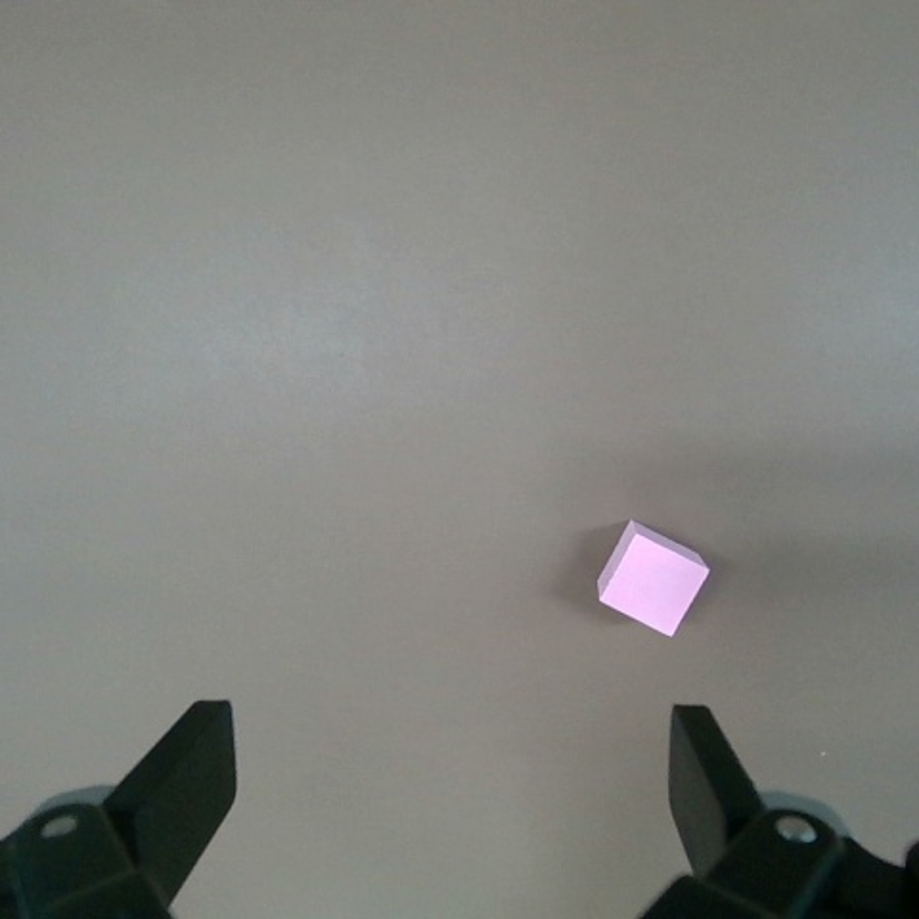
Q1. teleop check: sideways distance from claw to the pink block? Roughly is fine. Answer in a sentence.
A1. The left-right offset of the pink block with respect to the end effector is 5 inches right.

Q2. How much reach is still needed along the approach axis to get level with the pink block? Roughly is fine. Answer in a sentence.
A2. Along the tool axis, the pink block sits beyond the tool tip by 16 inches.

